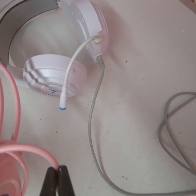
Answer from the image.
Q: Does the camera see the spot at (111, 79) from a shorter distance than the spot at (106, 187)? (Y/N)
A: N
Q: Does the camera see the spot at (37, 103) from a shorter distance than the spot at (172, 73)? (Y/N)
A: Y
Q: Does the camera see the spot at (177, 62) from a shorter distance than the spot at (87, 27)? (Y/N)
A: N
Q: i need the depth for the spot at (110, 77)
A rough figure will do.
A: 30 cm
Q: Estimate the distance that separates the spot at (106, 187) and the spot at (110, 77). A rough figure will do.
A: 17 cm
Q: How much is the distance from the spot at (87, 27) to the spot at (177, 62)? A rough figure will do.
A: 20 cm
